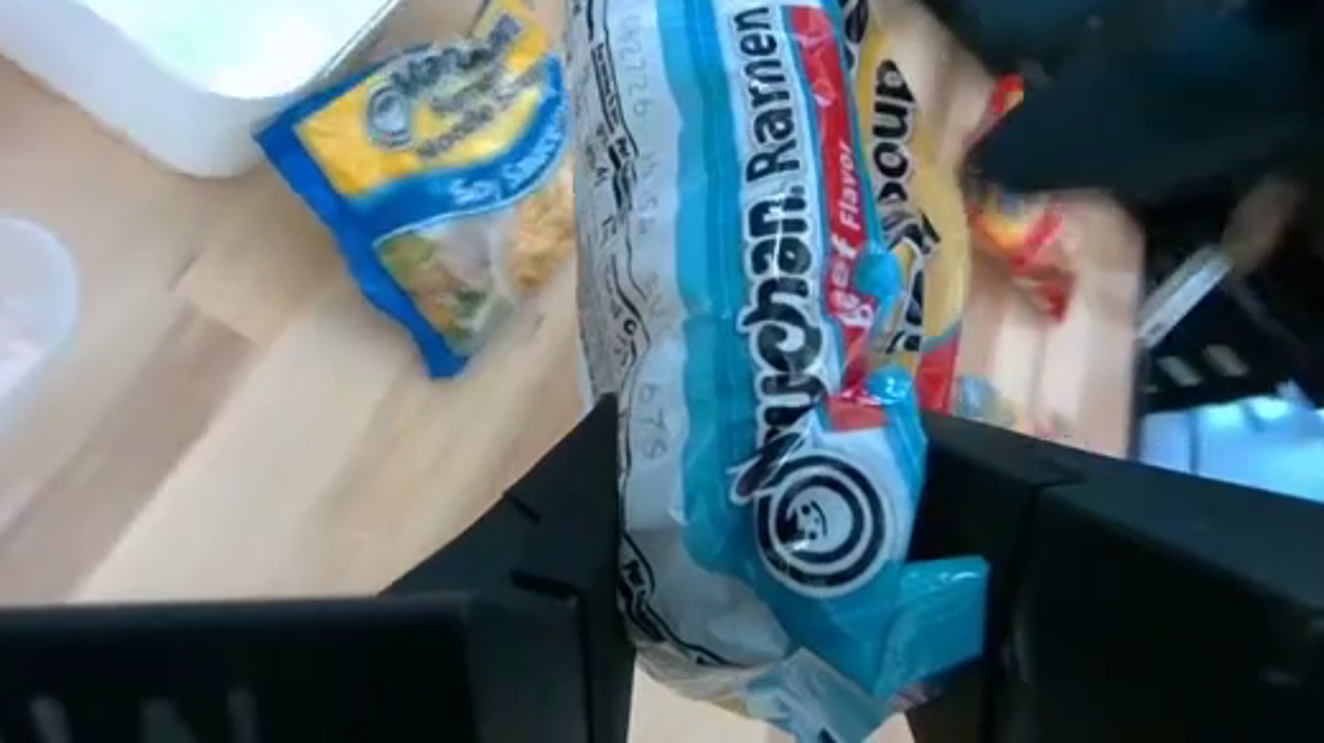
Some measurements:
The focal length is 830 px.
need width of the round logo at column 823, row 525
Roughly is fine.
1 centimeter
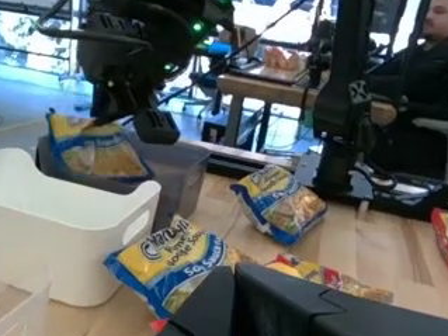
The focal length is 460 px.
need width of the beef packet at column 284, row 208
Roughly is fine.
11 centimeters
